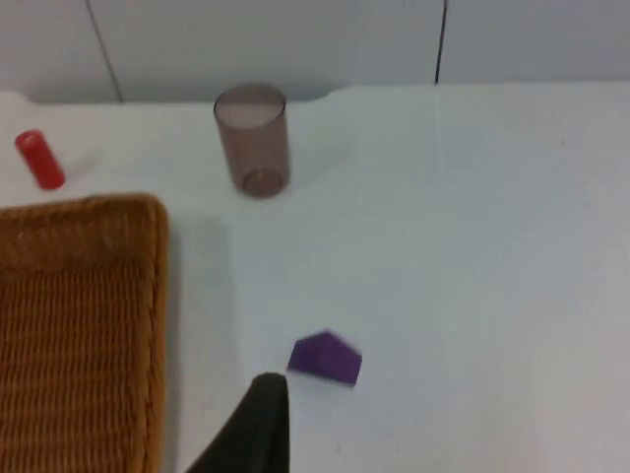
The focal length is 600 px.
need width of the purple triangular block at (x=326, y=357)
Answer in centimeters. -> 3.9 cm.
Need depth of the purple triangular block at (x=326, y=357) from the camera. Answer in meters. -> 0.467 m.
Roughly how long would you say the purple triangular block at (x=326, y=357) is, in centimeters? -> 5.7 cm.
